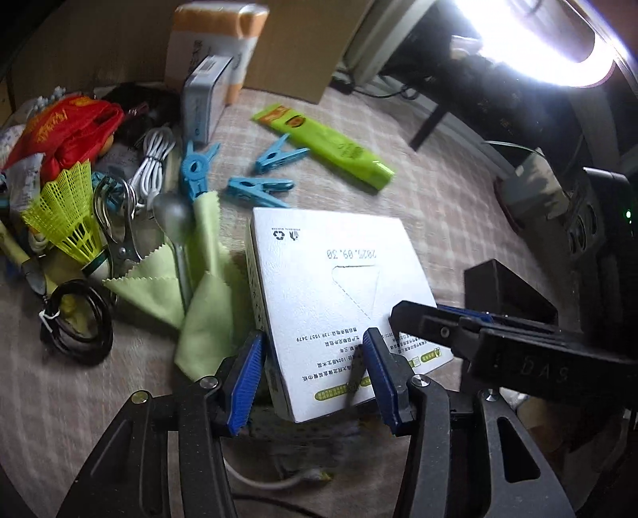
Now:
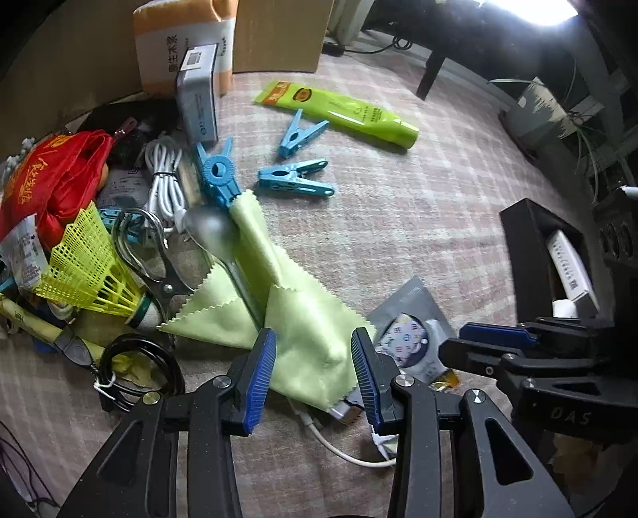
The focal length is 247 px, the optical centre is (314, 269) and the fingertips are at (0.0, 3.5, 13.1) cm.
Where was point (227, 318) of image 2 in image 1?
[160, 292]
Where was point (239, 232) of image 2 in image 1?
[195, 224]
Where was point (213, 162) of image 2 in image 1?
[193, 159]
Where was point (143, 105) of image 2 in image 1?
[160, 95]
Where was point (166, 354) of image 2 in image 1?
[105, 309]
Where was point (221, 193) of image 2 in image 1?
[191, 187]
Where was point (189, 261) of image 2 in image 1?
[149, 239]
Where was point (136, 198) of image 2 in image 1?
[126, 172]
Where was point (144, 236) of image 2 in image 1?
[120, 206]
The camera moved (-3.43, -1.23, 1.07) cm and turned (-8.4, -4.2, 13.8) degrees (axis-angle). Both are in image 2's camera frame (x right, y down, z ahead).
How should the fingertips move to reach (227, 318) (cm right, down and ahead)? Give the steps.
Match in image 1: (160, 292)
Lens distortion: too large to triangulate
Depth ≈ 13.2 cm
Right of the camera ≈ -4.9 cm
Down from the camera ≈ 2.8 cm
Offset = (right, down, depth) − fingertips = (-4.9, 2.8, 13.2) − (0.0, 3.5, 13.1) = (-4.9, -0.7, 0.1) cm
Would the fingertips close on that exact spot? maybe
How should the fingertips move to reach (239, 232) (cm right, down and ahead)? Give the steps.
Match in image 1: (195, 224)
Lens distortion: too large to triangulate
Depth ≈ 14.6 cm
Right of the camera ≈ -4.7 cm
Down from the camera ≈ -2.3 cm
Offset = (right, down, depth) − fingertips = (-4.7, -2.3, 14.6) − (0.0, 3.5, 13.1) = (-4.7, -5.8, 1.5) cm
Would the fingertips close on that exact spot? no
